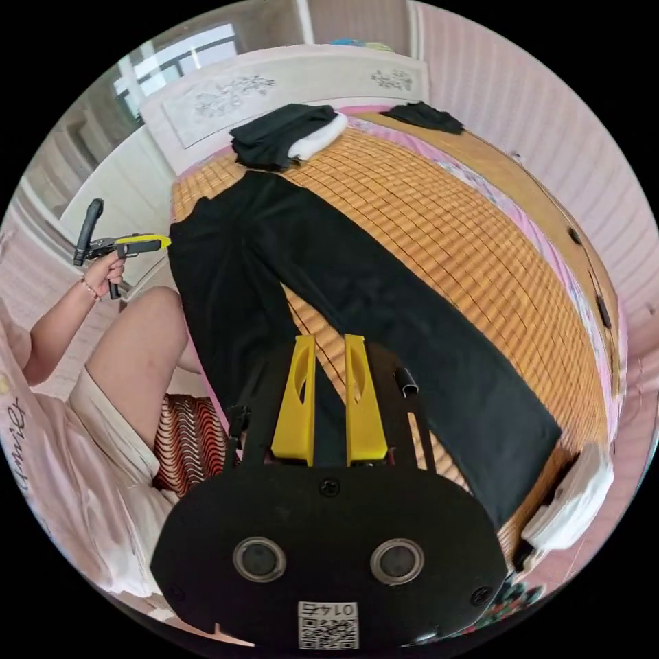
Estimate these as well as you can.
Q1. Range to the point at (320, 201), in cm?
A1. 33.6 cm

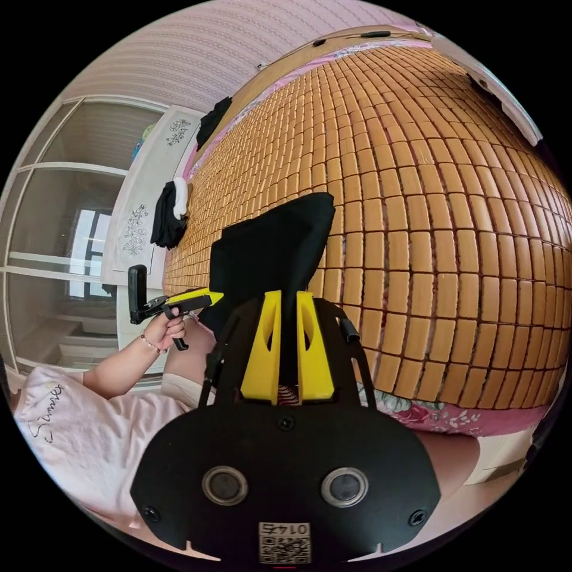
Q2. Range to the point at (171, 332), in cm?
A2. 27.1 cm

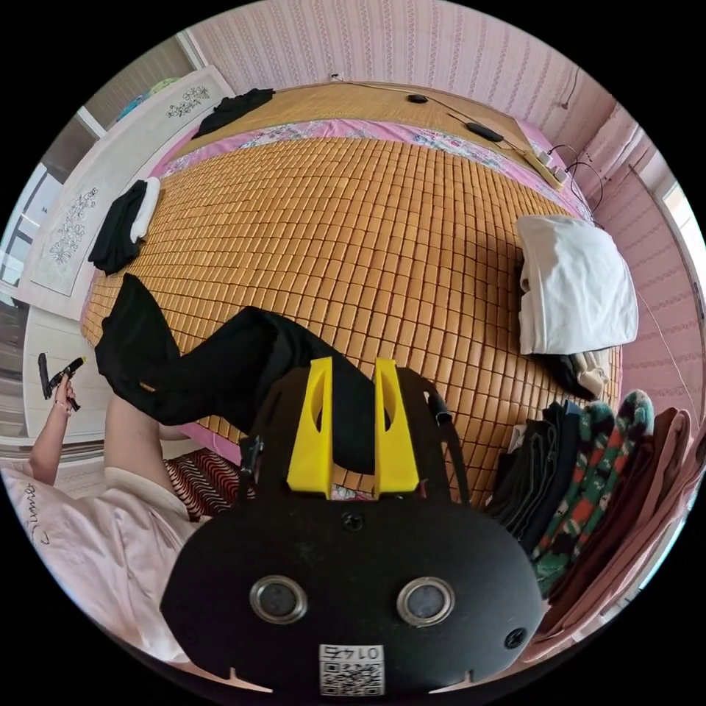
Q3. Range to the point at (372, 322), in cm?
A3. 28.0 cm

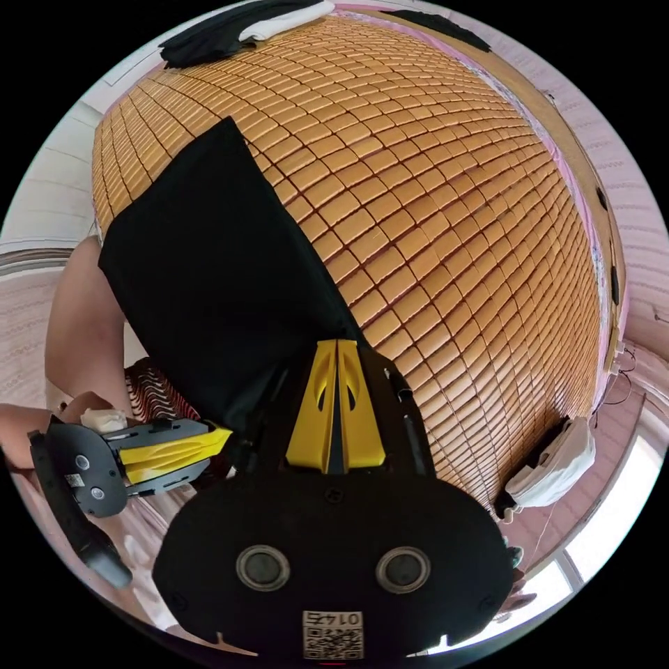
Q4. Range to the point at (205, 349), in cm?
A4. 15.7 cm

